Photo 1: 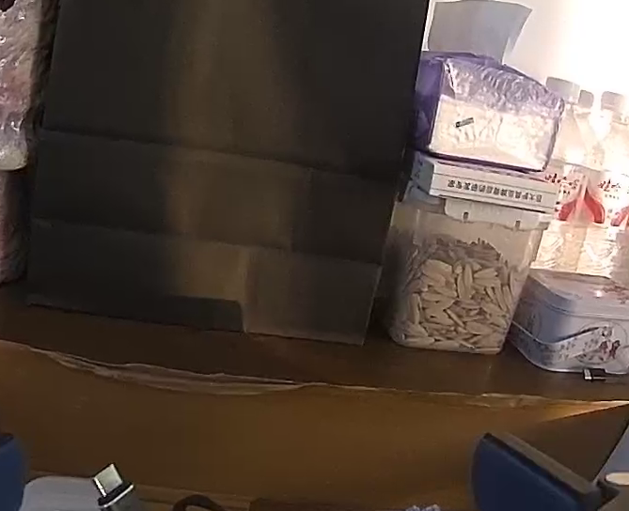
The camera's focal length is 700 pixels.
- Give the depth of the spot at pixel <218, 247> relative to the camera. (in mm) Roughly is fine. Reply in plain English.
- The spot at pixel <218, 247> lies at roughly 503 mm from the camera.
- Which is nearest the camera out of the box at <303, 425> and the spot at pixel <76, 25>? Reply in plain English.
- Of the box at <303, 425> and the spot at pixel <76, 25>, the one in front from the camera's view is the box at <303, 425>.
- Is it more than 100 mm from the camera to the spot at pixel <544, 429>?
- yes
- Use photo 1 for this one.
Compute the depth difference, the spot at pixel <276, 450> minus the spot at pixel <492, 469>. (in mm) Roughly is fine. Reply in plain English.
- Relative to the spot at pixel <492, 469>, the spot at pixel <276, 450> is further back by 175 mm.
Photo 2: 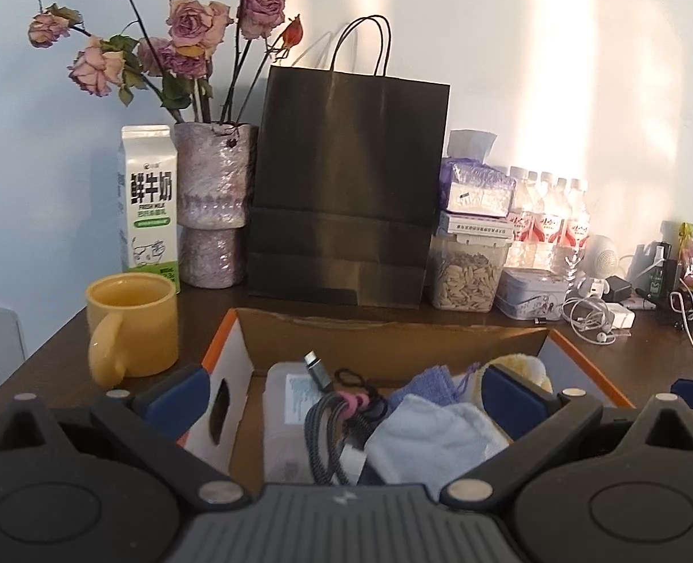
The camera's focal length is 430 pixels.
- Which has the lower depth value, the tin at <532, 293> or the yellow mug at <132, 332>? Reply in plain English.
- Of the tin at <532, 293> and the yellow mug at <132, 332>, the shallower in depth is the yellow mug.
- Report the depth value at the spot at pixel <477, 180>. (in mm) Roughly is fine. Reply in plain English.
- The distance between the lens and the spot at pixel <477, 180> is 558 mm.
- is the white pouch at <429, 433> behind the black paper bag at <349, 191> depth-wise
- no
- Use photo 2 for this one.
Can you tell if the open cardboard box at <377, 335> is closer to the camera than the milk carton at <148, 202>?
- yes
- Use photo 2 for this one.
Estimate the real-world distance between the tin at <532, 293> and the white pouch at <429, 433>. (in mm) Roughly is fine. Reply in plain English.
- A string stretched from the tin at <532, 293> to the white pouch at <429, 433> would measure 423 mm.
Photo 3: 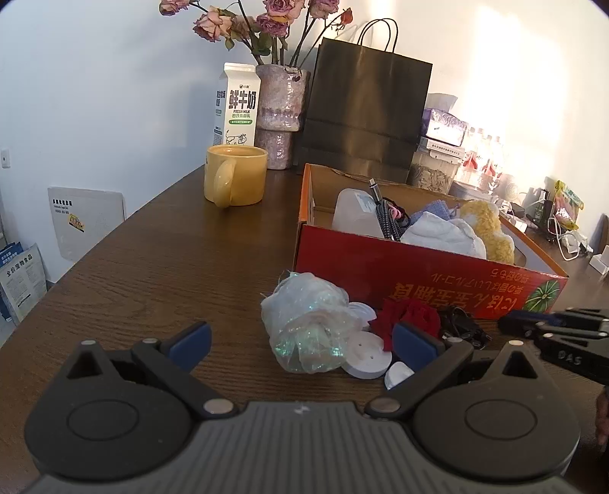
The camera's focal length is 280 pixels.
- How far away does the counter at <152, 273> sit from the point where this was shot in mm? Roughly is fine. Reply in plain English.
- Relative to the camera, the counter at <152, 273> sits at a depth of 246 mm.
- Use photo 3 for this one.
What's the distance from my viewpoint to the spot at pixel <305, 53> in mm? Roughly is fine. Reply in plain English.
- The estimated depth of the spot at pixel <305, 53> from the camera is 562 mm.
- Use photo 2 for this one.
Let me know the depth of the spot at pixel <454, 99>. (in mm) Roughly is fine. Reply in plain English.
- From the lens, the spot at pixel <454, 99> is about 648 mm away.
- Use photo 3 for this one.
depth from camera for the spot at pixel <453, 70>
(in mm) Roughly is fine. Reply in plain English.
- The camera sees the spot at pixel <453, 70> at a depth of 571 mm.
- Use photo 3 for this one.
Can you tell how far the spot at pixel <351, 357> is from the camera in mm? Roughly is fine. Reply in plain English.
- The estimated depth of the spot at pixel <351, 357> from the camera is 188 mm.
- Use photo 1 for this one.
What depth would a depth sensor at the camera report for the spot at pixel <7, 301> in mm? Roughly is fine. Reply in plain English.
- The camera is separated from the spot at pixel <7, 301> by 485 mm.
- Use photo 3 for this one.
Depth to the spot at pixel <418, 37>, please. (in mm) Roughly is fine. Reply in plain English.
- The depth of the spot at pixel <418, 37> is 536 mm.
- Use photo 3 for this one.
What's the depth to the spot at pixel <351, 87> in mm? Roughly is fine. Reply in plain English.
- The distance from the camera to the spot at pixel <351, 87> is 541 mm.
